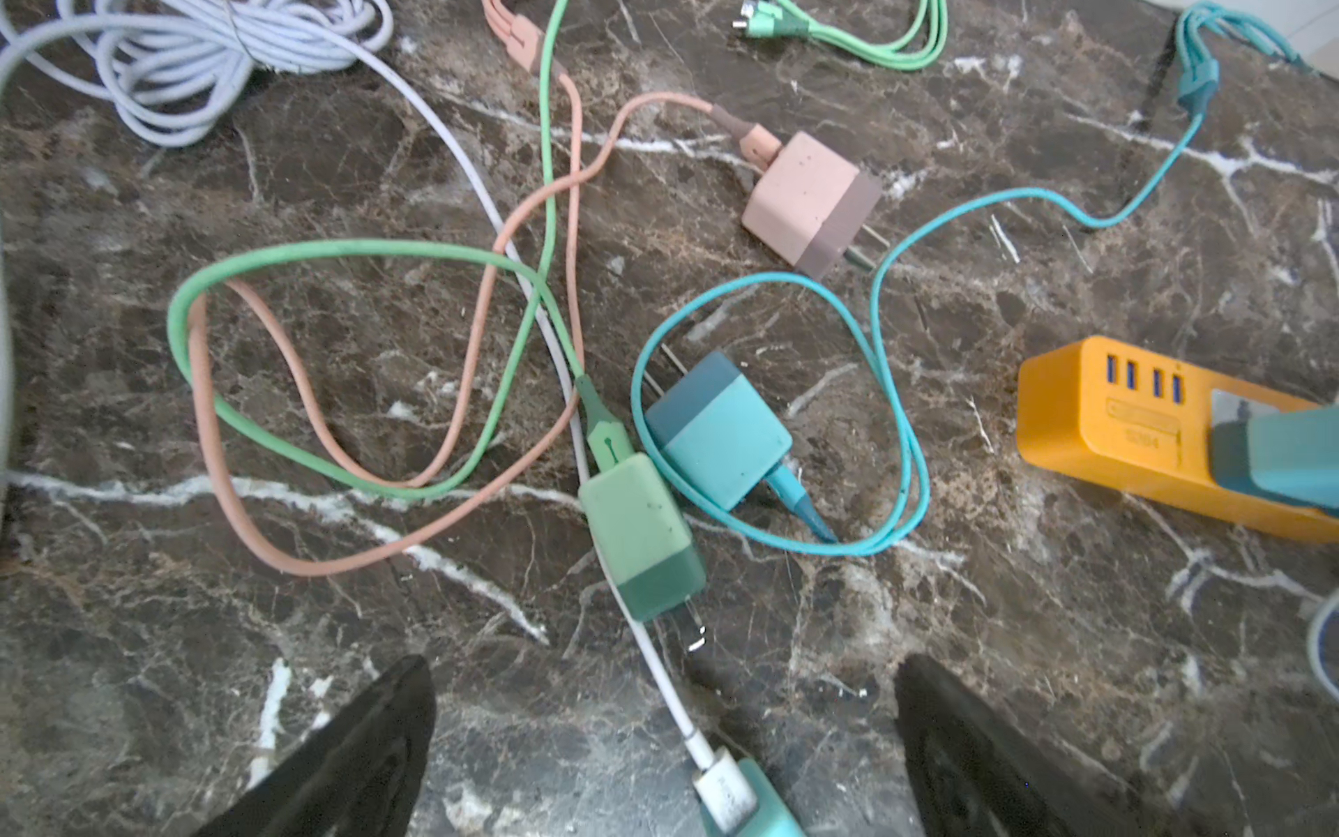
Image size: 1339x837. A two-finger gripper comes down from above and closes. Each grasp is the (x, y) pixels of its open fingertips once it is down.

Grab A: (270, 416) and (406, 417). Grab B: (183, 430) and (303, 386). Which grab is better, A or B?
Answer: B

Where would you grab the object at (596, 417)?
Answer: [[346, 267], [434, 504]]

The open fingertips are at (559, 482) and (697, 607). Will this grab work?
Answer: Yes

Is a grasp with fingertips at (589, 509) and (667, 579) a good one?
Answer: No

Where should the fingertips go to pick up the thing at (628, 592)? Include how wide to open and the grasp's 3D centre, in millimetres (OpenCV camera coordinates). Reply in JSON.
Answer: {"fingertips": [[573, 568], [694, 501]], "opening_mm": 50, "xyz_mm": [-10, 40, 173]}

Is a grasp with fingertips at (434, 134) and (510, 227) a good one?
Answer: No

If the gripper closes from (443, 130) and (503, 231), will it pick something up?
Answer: No

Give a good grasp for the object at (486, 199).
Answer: [[448, 202], [502, 172]]

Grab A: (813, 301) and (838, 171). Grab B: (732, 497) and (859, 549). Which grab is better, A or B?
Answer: A

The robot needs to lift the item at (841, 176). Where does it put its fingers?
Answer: [[612, 372], [799, 441]]

